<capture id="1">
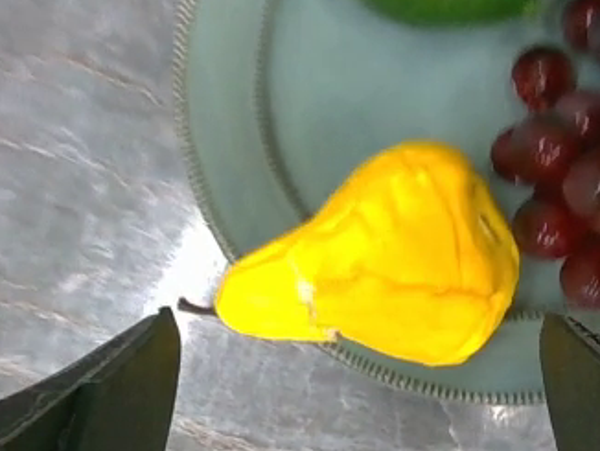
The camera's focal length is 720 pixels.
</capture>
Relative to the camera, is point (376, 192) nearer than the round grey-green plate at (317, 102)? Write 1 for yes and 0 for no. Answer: 1
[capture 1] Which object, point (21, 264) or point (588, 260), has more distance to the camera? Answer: Point (21, 264)
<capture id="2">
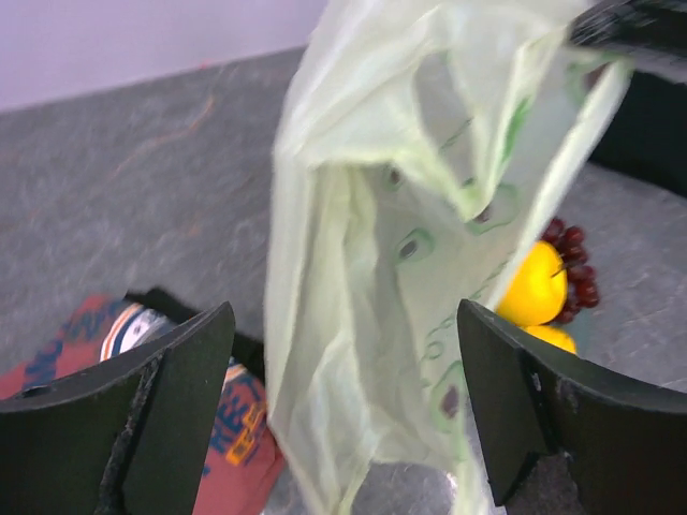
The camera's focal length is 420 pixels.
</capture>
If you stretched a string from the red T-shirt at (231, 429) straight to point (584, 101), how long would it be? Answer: 336mm
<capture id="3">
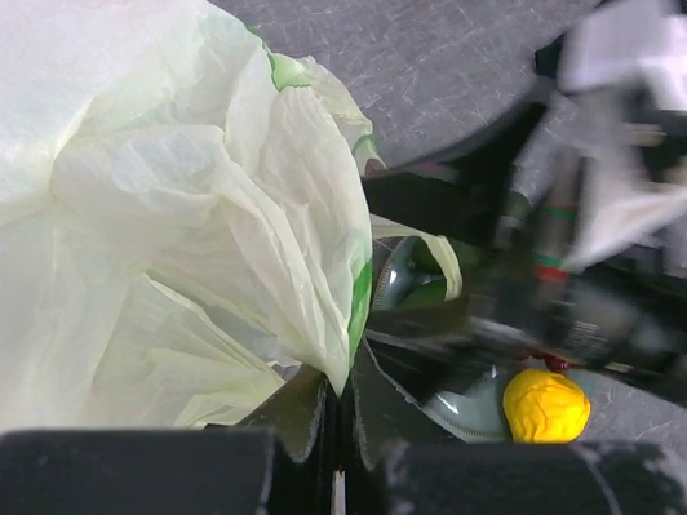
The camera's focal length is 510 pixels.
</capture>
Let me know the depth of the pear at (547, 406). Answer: 367mm
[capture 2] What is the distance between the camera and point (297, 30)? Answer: 624mm
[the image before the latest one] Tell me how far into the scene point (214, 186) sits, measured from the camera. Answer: 509mm
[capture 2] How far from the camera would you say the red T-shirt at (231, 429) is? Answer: 335mm
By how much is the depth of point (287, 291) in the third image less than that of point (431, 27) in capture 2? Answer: 134mm
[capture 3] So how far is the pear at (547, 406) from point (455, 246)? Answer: 139mm
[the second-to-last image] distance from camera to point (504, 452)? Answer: 105mm
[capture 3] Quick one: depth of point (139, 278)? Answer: 169mm
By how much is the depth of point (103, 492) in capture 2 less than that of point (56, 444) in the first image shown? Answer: 21mm
